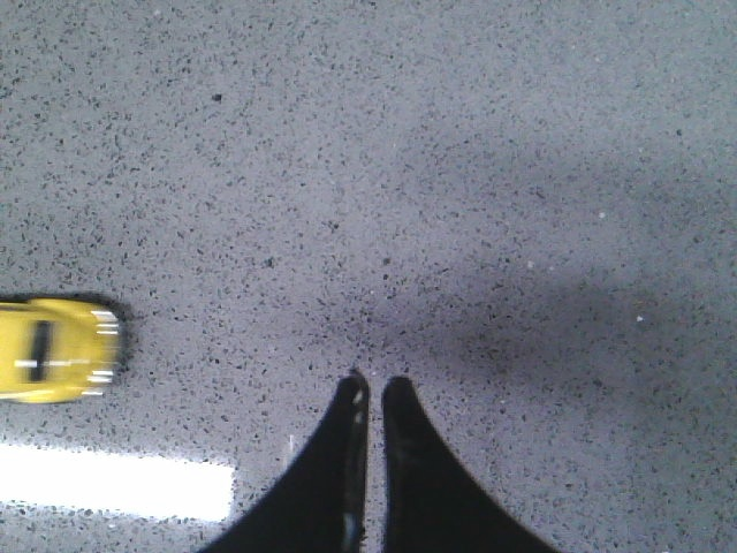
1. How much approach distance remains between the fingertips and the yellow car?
around 12.2 centimetres
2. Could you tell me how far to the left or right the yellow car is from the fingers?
left: 13.5 centimetres
